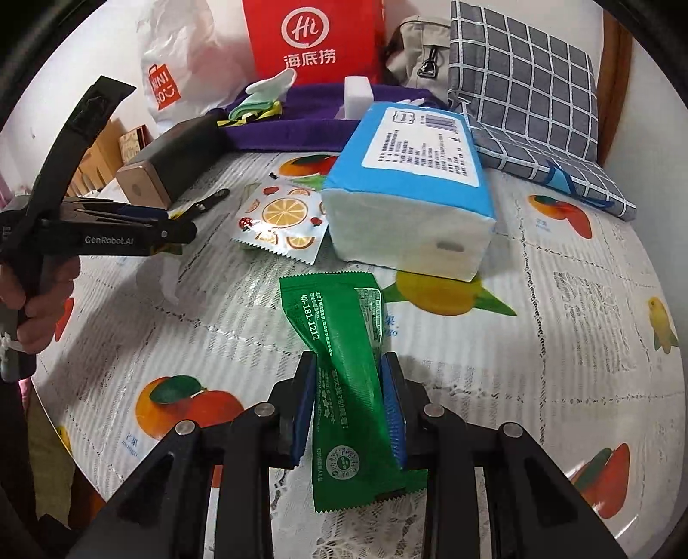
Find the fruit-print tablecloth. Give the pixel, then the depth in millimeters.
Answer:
[559,344], 123 millimeters

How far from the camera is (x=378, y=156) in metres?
0.135

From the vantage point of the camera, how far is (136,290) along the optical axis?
0.543 feet

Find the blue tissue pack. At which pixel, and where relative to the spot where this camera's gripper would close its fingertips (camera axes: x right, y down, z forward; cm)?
[409, 189], offset (2.7, -8.6, -1.1)

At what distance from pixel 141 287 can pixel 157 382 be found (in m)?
0.089

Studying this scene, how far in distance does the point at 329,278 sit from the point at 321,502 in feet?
0.368

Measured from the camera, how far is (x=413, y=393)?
0.085m

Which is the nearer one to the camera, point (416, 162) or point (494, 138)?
point (416, 162)

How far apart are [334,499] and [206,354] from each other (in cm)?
10.4

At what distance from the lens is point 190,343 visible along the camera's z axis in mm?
139

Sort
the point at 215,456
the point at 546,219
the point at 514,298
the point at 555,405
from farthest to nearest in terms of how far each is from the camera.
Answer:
the point at 546,219 → the point at 514,298 → the point at 555,405 → the point at 215,456

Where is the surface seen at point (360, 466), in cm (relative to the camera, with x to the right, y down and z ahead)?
(0.4, 6.6, 8.5)

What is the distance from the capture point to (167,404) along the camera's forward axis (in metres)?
0.116

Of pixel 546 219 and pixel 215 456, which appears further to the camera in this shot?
pixel 546 219

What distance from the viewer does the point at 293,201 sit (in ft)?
0.533

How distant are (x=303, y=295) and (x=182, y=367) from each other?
87mm

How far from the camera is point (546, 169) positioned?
0.659ft

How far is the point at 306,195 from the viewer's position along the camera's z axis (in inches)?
6.52

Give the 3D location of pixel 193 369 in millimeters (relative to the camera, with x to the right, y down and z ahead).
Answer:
(-90, 44, 129)
